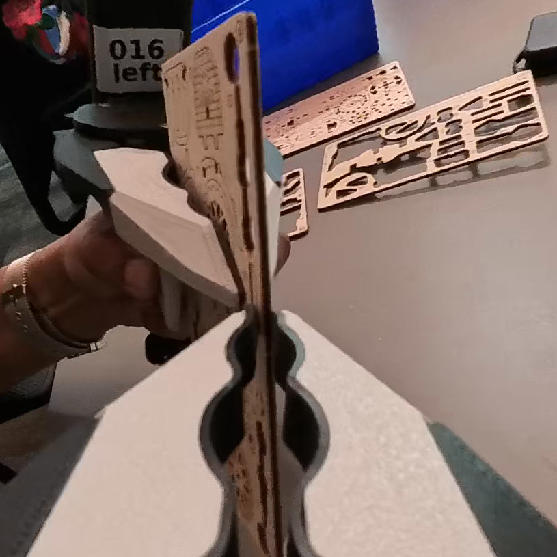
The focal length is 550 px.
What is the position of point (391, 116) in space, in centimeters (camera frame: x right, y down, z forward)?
(9.8, -13.4, 51.1)

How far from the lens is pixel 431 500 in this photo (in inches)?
2.97

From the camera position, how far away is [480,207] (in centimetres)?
38.5

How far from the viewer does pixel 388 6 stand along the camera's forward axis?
2.231 feet

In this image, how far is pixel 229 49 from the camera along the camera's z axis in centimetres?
15.3

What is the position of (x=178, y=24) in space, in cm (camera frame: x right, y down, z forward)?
(-4.5, -10.8, 26.1)

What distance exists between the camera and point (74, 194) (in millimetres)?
215

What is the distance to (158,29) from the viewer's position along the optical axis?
0.854 ft

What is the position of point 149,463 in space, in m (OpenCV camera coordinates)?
(-0.020, 0.029, 0.081)

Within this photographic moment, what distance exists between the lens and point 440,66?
0.541 metres

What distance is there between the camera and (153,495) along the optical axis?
7.5 cm

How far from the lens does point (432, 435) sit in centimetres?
8.9
